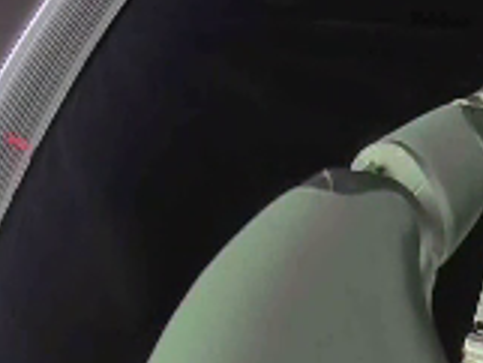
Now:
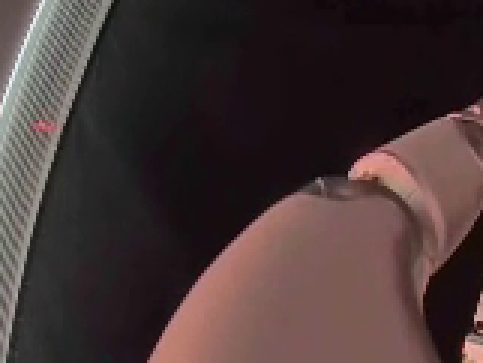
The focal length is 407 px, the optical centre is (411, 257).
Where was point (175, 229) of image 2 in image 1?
[135, 276]
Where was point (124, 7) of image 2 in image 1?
[113, 42]
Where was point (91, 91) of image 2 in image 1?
[69, 117]
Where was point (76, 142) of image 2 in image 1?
[47, 164]
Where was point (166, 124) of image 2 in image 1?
[139, 170]
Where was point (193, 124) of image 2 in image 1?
[165, 176]
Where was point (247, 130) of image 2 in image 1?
[217, 194]
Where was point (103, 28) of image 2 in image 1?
[89, 57]
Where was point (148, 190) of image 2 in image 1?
[113, 231]
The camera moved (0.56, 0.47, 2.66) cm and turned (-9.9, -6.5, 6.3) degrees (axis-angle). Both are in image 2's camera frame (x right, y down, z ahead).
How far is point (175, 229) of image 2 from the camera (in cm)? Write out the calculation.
In image 1: (135, 276)
Lens distortion: too large to triangulate
Depth by eye: about 78.4 cm
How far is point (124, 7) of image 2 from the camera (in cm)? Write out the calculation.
In image 1: (113, 42)
Lens distortion: too large to triangulate
Depth by eye: about 102.4 cm
